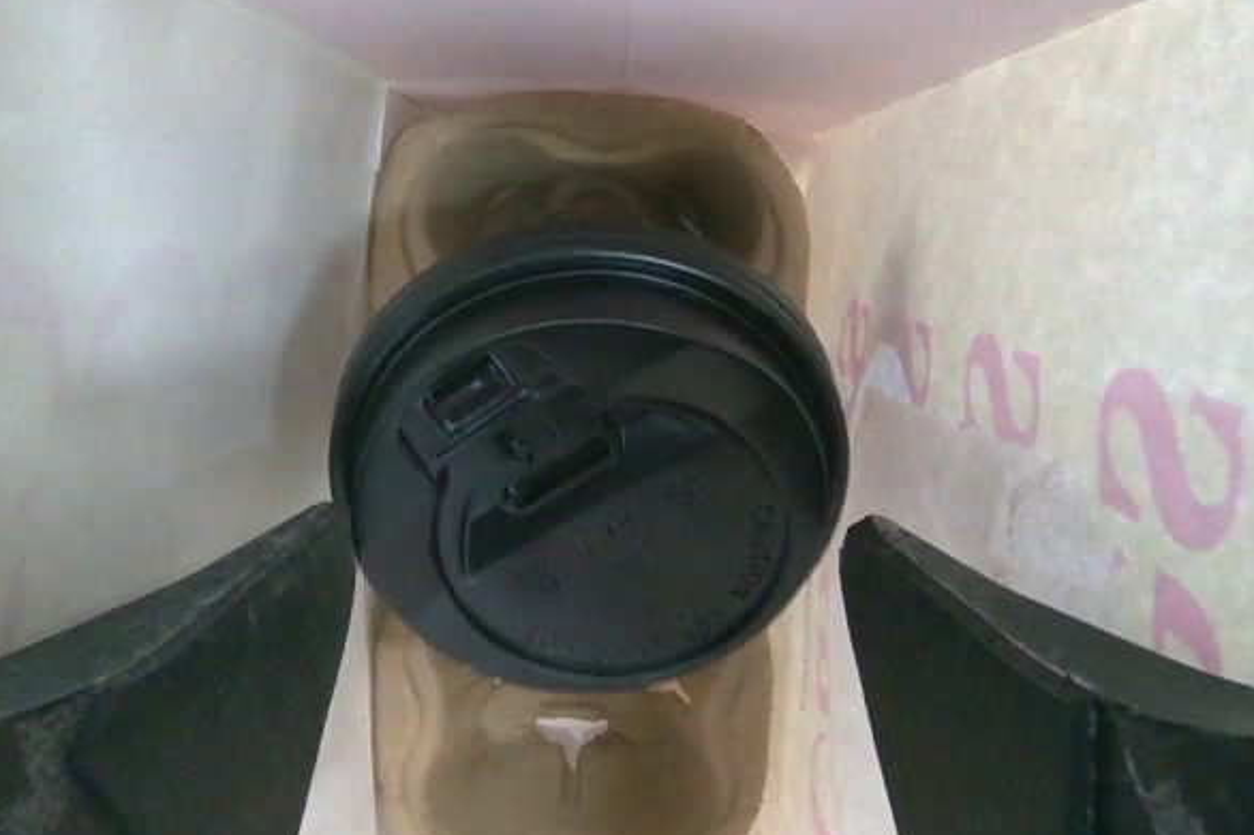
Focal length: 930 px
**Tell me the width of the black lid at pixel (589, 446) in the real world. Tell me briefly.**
I'd estimate 75 millimetres.

